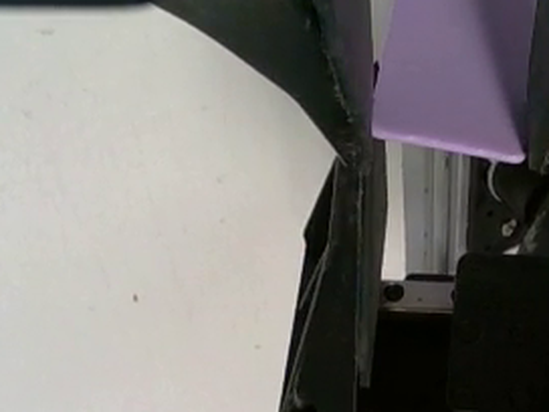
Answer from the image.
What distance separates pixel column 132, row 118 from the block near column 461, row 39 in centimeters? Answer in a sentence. A straight line from pixel column 132, row 118 to the block near column 461, row 39 would be 34.6 centimetres long.
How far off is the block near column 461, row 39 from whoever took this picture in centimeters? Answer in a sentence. The z-distance from the camera to the block near column 461, row 39 is 15.2 centimetres.
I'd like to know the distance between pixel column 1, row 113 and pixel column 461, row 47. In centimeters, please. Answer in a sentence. Going straight from pixel column 1, row 113 to pixel column 461, row 47 covers 34.8 centimetres.
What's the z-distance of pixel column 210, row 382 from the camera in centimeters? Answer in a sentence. The z-distance from the camera to pixel column 210, row 382 is 64.4 centimetres.
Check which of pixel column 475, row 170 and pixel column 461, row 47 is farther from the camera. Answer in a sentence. In this photo, of pixel column 475, row 170 and pixel column 461, row 47, the more distant one is pixel column 475, row 170.
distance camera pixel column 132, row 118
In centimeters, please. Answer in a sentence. Measured from the camera, pixel column 132, row 118 is 47.8 centimetres away.
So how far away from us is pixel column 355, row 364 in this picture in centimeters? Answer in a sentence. From the viewpoint of this photo, pixel column 355, row 364 is 17.7 centimetres away.
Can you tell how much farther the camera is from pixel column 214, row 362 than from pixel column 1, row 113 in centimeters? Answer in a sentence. The depth of pixel column 214, row 362 minus the depth of pixel column 1, row 113 comes out to 18.1 centimetres.
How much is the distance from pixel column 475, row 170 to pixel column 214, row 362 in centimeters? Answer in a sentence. Going straight from pixel column 475, row 170 to pixel column 214, row 362 covers 25.2 centimetres.
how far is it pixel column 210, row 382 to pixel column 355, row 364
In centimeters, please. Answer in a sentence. The distance separating pixel column 210, row 382 and pixel column 355, row 364 is roughly 48.3 centimetres.
